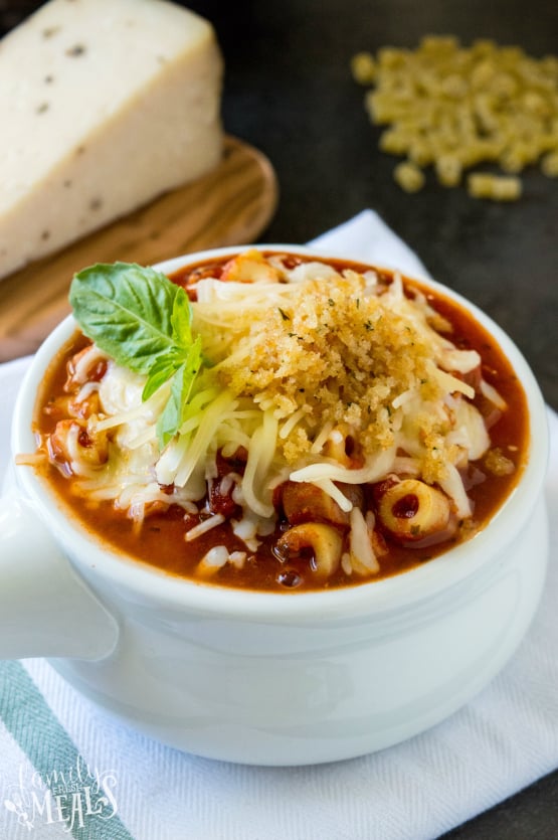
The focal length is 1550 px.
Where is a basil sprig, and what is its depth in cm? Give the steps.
Pixel: (142, 331)
Edges: (98, 265), (188, 399)
Size in pixels = sqrt((188 - 98)**2 + (399 - 265)**2) = 161 px
Physical size ~ 3.6 cm
Distance = focal length * physical size / size in pixels = 1550 * 3.6 / 161 = 34.7 cm
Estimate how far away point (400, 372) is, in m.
0.330
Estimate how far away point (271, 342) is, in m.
0.327
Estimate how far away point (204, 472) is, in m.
0.326
